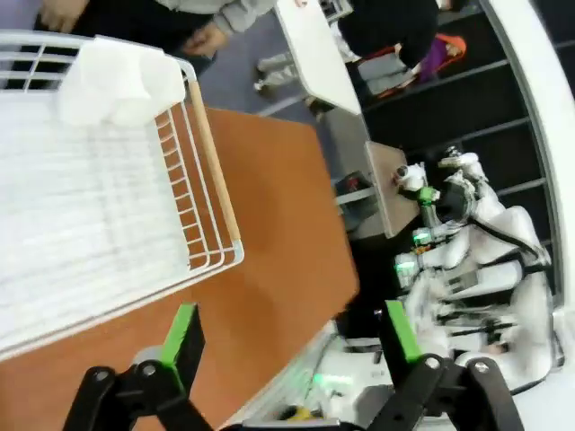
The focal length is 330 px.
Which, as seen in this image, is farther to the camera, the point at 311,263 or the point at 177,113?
the point at 311,263

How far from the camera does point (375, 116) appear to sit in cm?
469.9

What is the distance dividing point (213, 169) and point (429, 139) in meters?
4.632

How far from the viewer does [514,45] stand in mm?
3318

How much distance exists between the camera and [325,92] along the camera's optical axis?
117.0 cm

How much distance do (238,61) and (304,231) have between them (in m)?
1.989

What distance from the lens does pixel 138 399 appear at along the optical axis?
0.092 metres

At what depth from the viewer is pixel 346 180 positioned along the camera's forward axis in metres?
2.351

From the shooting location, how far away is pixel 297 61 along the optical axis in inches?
40.55

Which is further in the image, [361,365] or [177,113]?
[361,365]

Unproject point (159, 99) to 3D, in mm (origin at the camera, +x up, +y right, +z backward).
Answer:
(152, -160, -367)

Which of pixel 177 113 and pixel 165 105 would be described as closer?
pixel 165 105

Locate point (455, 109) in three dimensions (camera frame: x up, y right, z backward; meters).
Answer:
(1.592, 2.432, -4.076)

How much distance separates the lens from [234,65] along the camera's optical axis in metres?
2.281

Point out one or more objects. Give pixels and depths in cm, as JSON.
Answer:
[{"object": "cups", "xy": [118, 81], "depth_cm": 31.4}, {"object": "table", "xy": [279, 225], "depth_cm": 78.2}, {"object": "rack", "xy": [100, 216], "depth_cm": 40.3}]

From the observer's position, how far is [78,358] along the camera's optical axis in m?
0.325

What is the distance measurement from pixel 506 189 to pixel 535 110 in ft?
4.041

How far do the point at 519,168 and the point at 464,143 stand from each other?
0.918 m
